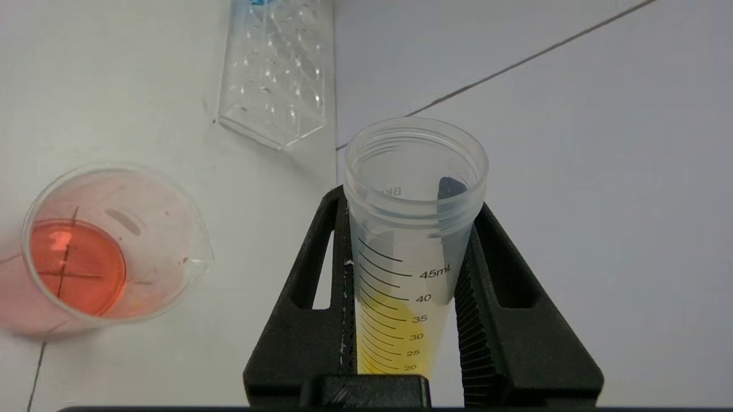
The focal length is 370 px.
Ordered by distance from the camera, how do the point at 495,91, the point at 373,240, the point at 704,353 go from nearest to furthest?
1. the point at 373,240
2. the point at 704,353
3. the point at 495,91

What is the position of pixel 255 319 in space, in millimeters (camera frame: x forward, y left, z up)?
(344, 105, -100)

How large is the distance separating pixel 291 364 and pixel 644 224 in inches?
12.25

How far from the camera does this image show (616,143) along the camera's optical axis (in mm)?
310

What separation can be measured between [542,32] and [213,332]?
42.2cm

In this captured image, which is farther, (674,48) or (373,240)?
(674,48)

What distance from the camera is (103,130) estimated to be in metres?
0.28

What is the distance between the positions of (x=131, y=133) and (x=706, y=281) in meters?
0.44

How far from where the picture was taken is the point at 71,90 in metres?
0.27

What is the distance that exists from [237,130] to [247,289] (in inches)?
6.37

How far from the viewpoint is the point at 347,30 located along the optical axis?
583 mm

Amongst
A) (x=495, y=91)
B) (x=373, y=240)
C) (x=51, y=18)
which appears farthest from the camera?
(x=495, y=91)

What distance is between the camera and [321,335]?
0.08 meters

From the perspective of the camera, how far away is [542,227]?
32.8cm

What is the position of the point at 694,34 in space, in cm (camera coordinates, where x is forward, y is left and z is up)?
(29.5, -25.9, 14.1)

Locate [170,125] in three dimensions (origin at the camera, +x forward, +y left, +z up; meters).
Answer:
(0.326, 0.175, 0.075)

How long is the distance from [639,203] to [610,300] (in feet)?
0.26

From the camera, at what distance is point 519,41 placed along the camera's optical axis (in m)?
0.39

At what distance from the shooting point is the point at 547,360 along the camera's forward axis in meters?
0.07

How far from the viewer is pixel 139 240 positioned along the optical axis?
0.25m

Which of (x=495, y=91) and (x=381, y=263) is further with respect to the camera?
(x=495, y=91)

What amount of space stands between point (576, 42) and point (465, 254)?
34.7cm

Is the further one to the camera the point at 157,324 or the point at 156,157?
the point at 156,157
